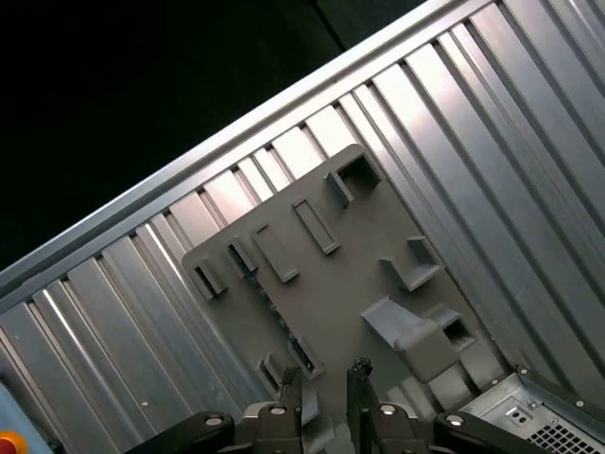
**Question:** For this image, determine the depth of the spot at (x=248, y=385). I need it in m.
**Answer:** About 0.360 m

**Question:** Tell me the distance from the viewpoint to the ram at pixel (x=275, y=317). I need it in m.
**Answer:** About 0.357 m

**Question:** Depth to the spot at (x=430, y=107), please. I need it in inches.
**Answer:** About 14.6 in

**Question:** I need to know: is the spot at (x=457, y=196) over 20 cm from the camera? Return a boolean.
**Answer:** True

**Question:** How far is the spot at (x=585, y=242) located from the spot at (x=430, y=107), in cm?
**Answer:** About 20.4 cm

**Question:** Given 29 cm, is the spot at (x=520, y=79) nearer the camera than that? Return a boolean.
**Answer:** False

